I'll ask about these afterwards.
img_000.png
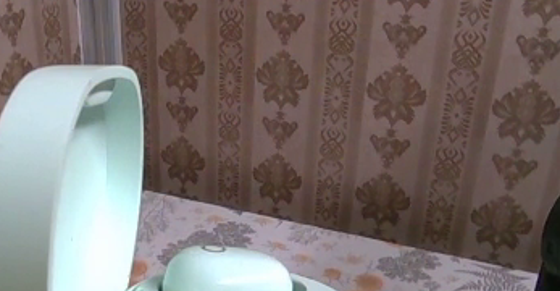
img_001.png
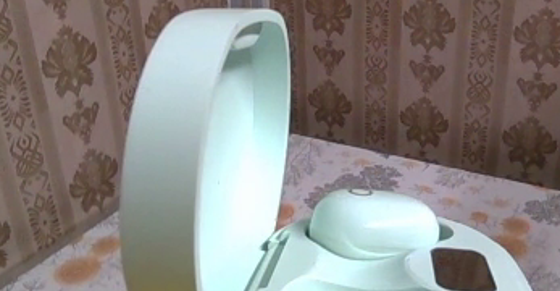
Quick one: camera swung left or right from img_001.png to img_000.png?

right

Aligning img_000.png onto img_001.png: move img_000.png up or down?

up

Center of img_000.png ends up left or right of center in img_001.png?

right

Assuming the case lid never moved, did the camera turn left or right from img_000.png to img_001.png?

left

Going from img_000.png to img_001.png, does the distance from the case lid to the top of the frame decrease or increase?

decrease

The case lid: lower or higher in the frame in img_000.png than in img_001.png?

lower

